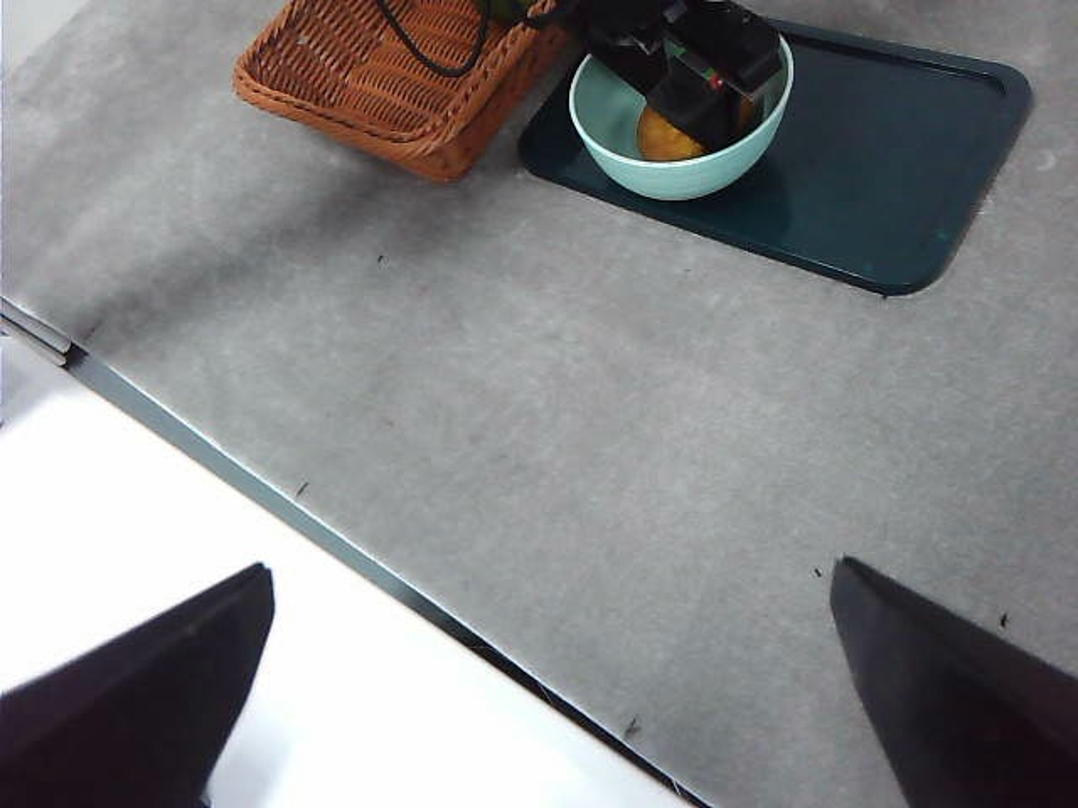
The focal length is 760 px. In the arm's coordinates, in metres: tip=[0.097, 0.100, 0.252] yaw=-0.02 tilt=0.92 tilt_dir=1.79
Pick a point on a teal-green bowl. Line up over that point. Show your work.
Teal-green bowl: at (674, 174)
Spot straight below the gripper: (711, 740)
Offset right in the picture ≈ 0.011 m (measured in the arm's xy plane; from this camera angle, the point appears left of the landing spot)
Offset up in the picture ≈ 0.265 m
Picture right, in the arm's axes = (cos(yaw), sin(yaw)) = (cos(-0.02), sin(-0.02)) = (1.000, -0.020)
Picture up, in the arm's axes = (-sin(yaw), cos(yaw)) = (0.020, 1.000)
Move = offset right × picture right + offset up × picture up = 0.011 × (1.000, -0.020) + 0.265 × (0.020, 1.000) = (0.016, 0.265) m
Target = tip + move = (0.097, 0.100) + (0.016, 0.265) = (0.113, 0.365) m
Distance to move = √(0.016² + 0.265²) = 0.265 m
Lined up before moving (within 0.02 m)? 0.265 ≥ 0.02, so no
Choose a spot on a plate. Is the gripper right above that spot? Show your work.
Plate: at (910, 169)
Spot straight below the gripper: (711, 740)
Offset right in the picture ≈ 0.133 m
Offset up in the picture ≈ 0.284 m
Picture right, in the arm's axes = (cos(yaw), sin(yaw)) = (cos(-0.02), sin(-0.02)) = (1.000, -0.020)
Picture up, in the arm's axes = (-sin(yaw), cos(yaw)) = (0.020, 1.000)
Move = offset right × picture right + offset up × picture up = 0.133 × (1.000, -0.020) + 0.284 × (0.020, 1.000) = (0.139, 0.281) m
Target = tip + move = (0.097, 0.100) + (0.139, 0.281) = (0.236, 0.381) m
Distance to move = √(0.139² + 0.281²) = 0.313 m
Lined up (within 0.02 m)? 0.313 ≥ 0.02, so no
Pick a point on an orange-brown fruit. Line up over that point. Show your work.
Orange-brown fruit: at (661, 137)
Spot straight below the gripper: (711, 740)
Offset right in the picture ≈ 0.005 m (measured in the arm's xy plane; from this camera angle, the point appears left of the landing spot)
Offset up in the picture ≈ 0.298 m
Picture right, in the arm's axes = (cos(yaw), sin(yaw)) = (cos(-0.02), sin(-0.02)) = (1.000, -0.020)
Picture up, in the arm's axes = (-sin(yaw), cos(yaw)) = (0.020, 1.000)
Move = offset right × picture right + offset up × picture up = 0.005 × (1.000, -0.020) + 0.298 × (0.020, 1.000) = (0.011, 0.298) m
Target = tip + move = (0.097, 0.100) + (0.011, 0.298) = (0.108, 0.398) m
Distance to move = √(0.011² + 0.298²) = 0.298 m
Lined up before moving (within 0.02 m)? 0.298 ≥ 0.02, so no
